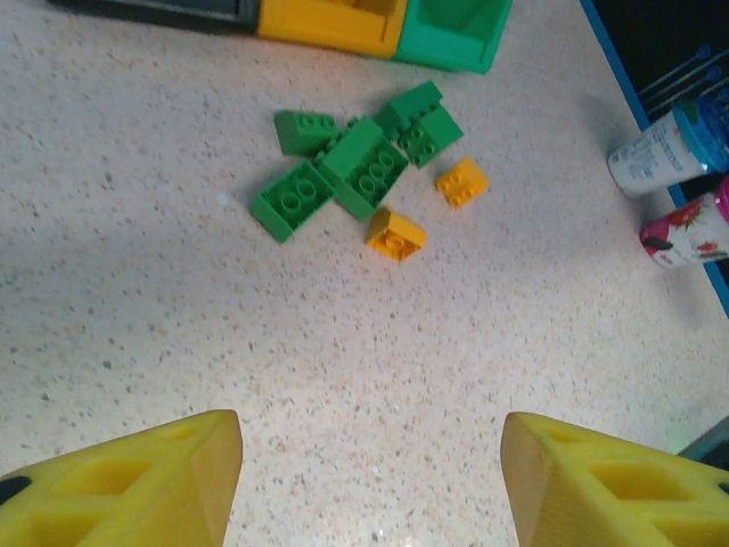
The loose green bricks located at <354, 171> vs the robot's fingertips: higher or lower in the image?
higher

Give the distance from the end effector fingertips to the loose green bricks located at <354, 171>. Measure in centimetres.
25.5 centimetres

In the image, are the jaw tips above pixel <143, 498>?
yes

